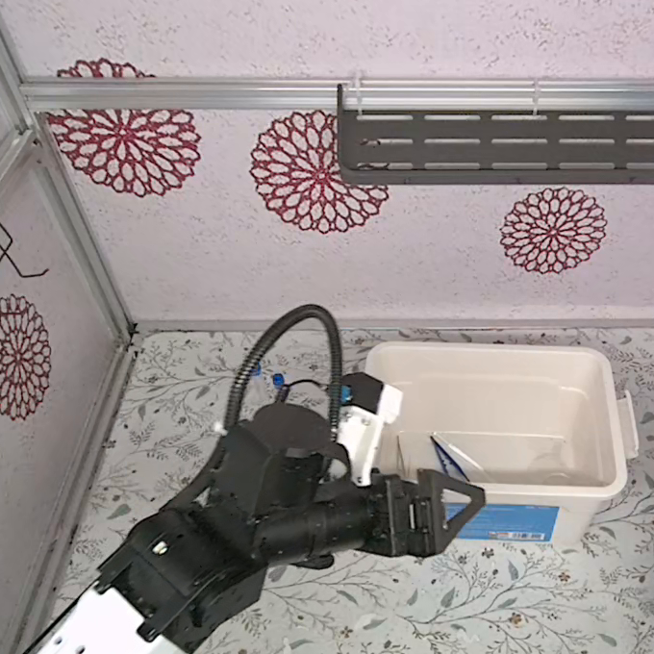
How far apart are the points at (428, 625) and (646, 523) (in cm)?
33.6
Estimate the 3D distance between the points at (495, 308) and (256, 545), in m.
0.845
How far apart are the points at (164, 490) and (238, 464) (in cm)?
61.9
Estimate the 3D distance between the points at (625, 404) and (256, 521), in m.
0.577
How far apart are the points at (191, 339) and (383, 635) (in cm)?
62.3
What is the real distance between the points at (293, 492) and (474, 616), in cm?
49.3
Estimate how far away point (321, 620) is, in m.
0.907
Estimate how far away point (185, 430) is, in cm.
110.3
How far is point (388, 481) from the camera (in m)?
0.555
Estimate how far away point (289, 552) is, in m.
0.530
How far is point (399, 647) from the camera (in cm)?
88.7
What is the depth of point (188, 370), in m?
1.179
